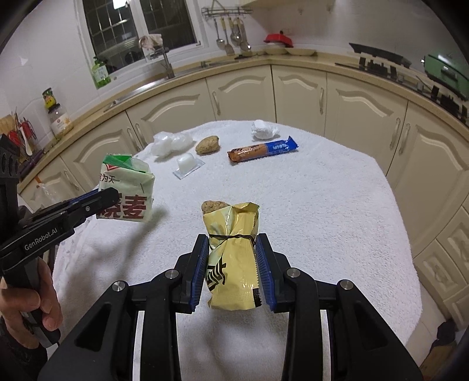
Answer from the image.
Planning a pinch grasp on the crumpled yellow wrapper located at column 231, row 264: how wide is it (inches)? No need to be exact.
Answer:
Something like 1 inch.
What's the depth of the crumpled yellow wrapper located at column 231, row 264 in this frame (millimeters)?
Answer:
Maybe 100 millimeters.
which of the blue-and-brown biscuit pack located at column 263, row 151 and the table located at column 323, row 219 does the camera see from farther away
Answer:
I think the blue-and-brown biscuit pack.
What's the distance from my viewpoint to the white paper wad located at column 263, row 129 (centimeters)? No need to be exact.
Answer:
That's 30 centimeters.
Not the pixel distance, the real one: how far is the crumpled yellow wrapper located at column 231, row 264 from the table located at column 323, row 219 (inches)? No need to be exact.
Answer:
approx 5 inches
